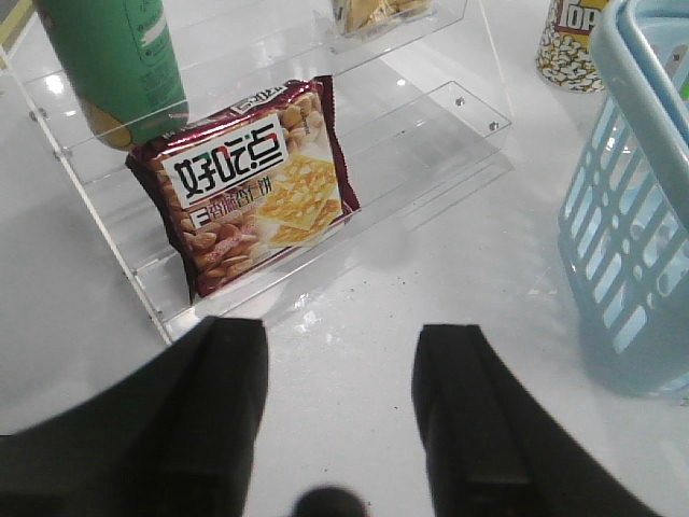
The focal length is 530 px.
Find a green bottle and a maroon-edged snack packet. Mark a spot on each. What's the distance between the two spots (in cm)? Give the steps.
Green bottle: pixel (111, 43), depth ≈ 29.1 cm
Maroon-edged snack packet: pixel (248, 183), depth ≈ 35.0 cm
Difference in the image plane ≈ 9.5 cm
Depth difference = 35.0 − 29.1 = 5.9 cm
Total distance = √(difference in the image plane² + depth difference²) = √(9.5² + 5.9²) = 11.2 cm
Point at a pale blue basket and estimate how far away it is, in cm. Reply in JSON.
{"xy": [626, 210], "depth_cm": 32.9}
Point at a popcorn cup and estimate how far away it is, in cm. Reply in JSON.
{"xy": [563, 58], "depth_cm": 54.6}
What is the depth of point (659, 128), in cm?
25.3
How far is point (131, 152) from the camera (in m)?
0.32
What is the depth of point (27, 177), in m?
0.47
